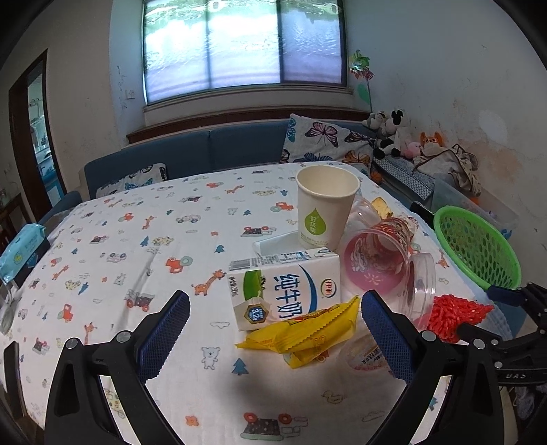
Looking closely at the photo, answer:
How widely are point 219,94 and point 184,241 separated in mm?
1818

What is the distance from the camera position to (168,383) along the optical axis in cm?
14.6

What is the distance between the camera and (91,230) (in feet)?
1.264

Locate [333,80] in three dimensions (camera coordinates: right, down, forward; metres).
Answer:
(0.614, -1.470, 1.779)

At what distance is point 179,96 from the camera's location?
1.610m

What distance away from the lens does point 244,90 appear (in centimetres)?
167.0

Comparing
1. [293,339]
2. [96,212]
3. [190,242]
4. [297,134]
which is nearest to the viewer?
[293,339]

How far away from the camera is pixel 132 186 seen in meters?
1.090

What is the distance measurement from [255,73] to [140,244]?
1.987 metres

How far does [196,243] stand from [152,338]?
0.279 m

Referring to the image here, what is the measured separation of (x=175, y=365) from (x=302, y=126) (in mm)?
1283

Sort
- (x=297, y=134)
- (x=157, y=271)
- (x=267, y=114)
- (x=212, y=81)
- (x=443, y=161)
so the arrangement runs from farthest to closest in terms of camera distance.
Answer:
(x=212, y=81)
(x=267, y=114)
(x=297, y=134)
(x=443, y=161)
(x=157, y=271)

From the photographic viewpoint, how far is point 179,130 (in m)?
1.403

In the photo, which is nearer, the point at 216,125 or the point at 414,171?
the point at 414,171

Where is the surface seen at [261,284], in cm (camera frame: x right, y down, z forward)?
(-1.0, 5.5, 18.4)

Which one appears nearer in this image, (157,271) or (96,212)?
(157,271)

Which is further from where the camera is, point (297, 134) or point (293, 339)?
point (297, 134)

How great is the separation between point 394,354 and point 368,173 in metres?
1.321

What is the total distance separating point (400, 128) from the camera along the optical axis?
1098mm

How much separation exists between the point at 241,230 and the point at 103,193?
1.303 metres

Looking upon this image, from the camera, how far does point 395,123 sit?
111.2 cm

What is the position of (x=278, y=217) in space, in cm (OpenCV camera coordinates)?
(0.9, -0.9, 38.7)

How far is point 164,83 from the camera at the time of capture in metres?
1.547
